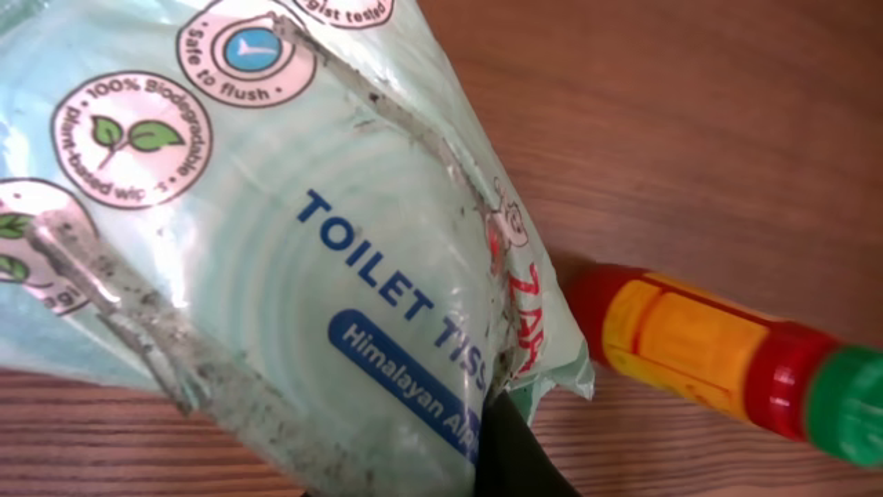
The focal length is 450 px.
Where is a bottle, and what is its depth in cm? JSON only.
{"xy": [749, 363], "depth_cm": 17.5}
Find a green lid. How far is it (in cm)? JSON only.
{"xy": [845, 401], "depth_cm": 15.0}
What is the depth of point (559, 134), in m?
0.27
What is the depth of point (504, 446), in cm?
6.5
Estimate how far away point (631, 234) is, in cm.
29.7
